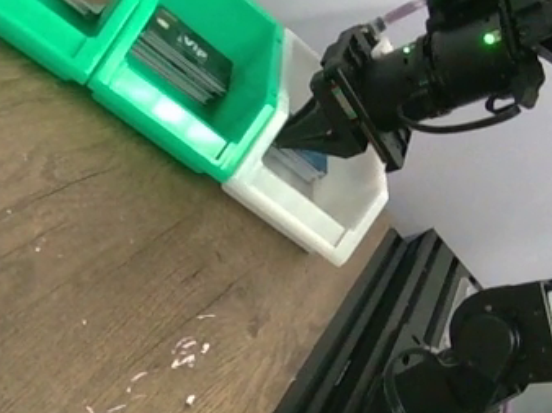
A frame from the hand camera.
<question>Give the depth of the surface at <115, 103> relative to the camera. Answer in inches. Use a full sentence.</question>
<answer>The surface at <115, 103> lies at roughly 17.6 in from the camera.</answer>
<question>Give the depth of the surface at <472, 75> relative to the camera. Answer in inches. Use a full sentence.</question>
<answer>The surface at <472, 75> lies at roughly 17.5 in from the camera.</answer>
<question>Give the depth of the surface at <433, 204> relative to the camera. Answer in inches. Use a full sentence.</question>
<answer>The surface at <433, 204> lies at roughly 29.6 in from the camera.</answer>
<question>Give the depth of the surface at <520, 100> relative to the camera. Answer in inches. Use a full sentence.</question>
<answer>The surface at <520, 100> lies at roughly 17.3 in from the camera.</answer>
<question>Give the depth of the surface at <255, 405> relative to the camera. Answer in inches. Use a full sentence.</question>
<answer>The surface at <255, 405> lies at roughly 15.7 in from the camera.</answer>
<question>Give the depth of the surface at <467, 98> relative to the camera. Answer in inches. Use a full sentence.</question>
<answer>The surface at <467, 98> lies at roughly 18.1 in from the camera.</answer>
